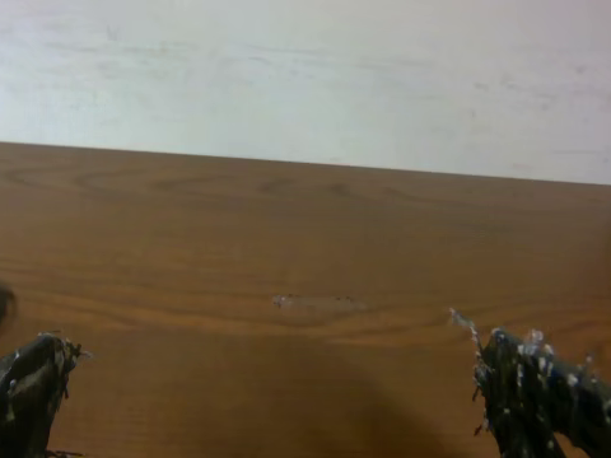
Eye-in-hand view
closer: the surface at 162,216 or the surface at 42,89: the surface at 162,216
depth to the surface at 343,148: 61 cm
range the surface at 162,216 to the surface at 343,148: 29 cm
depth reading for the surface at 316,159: 61 cm
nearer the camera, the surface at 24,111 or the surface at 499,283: the surface at 499,283
